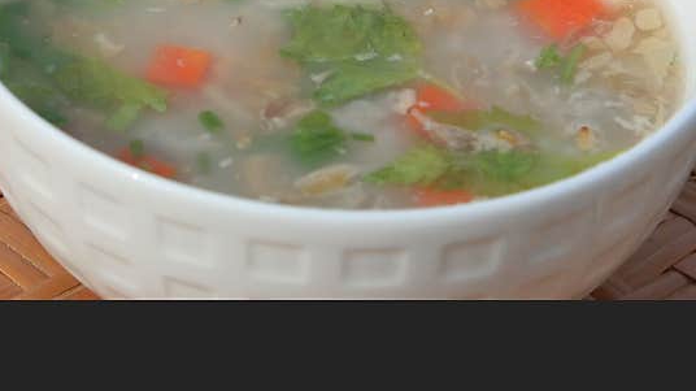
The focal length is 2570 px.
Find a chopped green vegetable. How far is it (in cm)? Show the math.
Location: (481, 169)
Opposite edges: (366, 177), (610, 156)
Size in pixels = sqrt((610 - 366)^2 + (177 - 156)^2) = 245 px
Physical size: about 3.9 cm
Distance = focal length * physical size / size in pixels = 2570 * 3.9 / 245 = 40.9 cm
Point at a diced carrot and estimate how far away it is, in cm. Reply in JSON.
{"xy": [564, 7], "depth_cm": 44.9}
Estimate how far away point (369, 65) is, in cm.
43.1
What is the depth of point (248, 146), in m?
0.418
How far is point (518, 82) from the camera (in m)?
0.432
